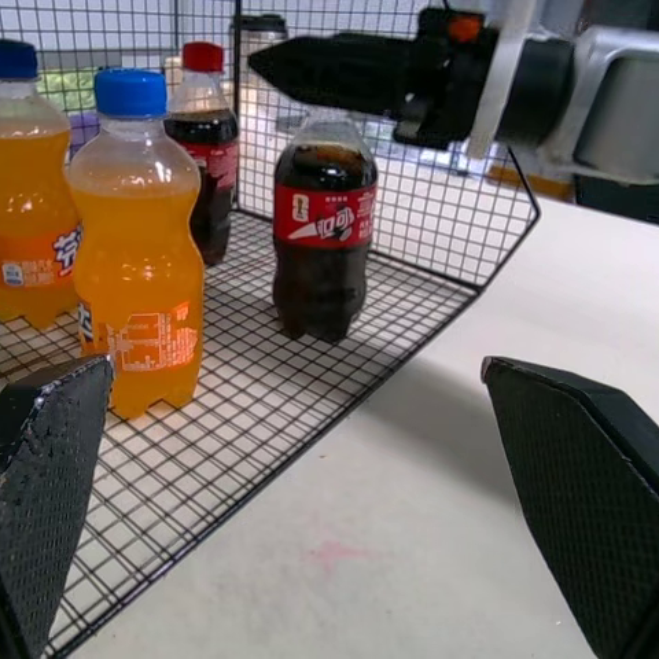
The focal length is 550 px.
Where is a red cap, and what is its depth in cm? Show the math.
Location: (201, 55)
Edges: (183, 56), (223, 56)
Apparent span = 223 - 183 = 40 px
Physical span ≈ 2.7 cm
Distance = focal length × physical span / apparent span = 550 × 2.7 / 40 = 37.1 cm
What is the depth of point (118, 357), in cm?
25.2
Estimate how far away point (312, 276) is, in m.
0.320
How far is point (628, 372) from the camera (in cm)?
34.0
